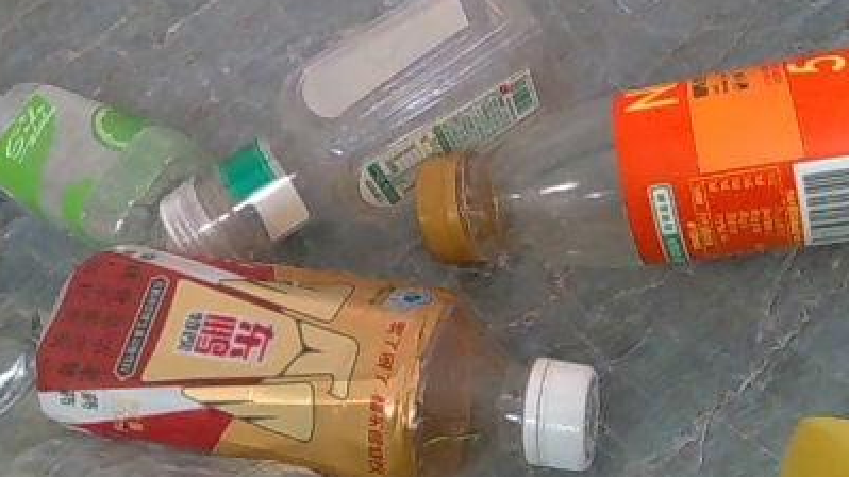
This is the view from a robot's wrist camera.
To be level with the orange-label bottle seen at column 769, row 156, the gripper must still advance 14.3 centimetres.
The fingertips would draw level with the white cap seen at column 560, row 412 after a forward move of 10.7 centimetres.
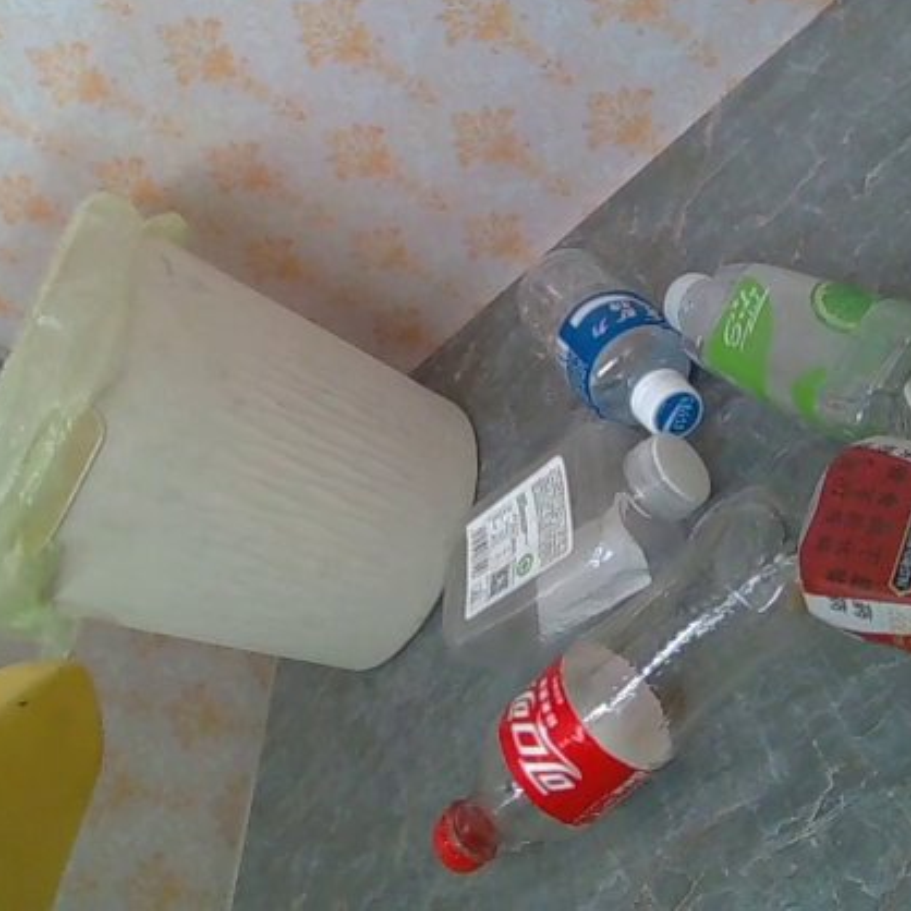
To be level with the blue-labelled bottle seen at column 622, row 356, the gripper must still advance 32.9 centimetres.
The fingertips would draw level with the red-labelled bottle seen at column 611, row 713 after a forward move of 18.8 centimetres.
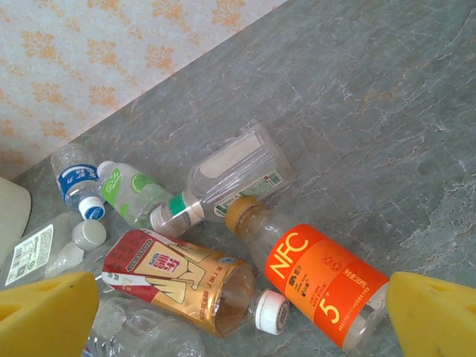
To be level with the blue-labelled bottle seen at column 73, row 163, the gripper must still advance 34.0 centimetres.
The fingertips would draw level with the orange-labelled bottle seen at column 336, row 289 after a forward move of 6.9 centimetres.
